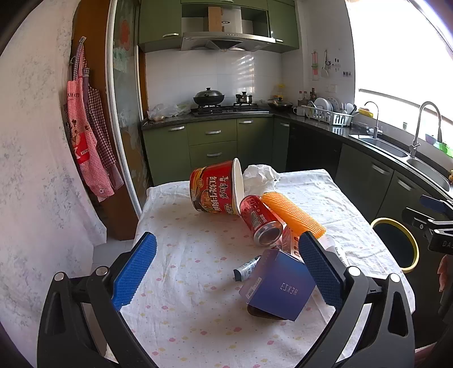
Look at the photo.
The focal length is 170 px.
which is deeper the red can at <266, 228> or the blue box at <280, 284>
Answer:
The red can
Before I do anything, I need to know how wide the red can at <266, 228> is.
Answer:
5.2 centimetres
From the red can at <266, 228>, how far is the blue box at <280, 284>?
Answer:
13.4 centimetres
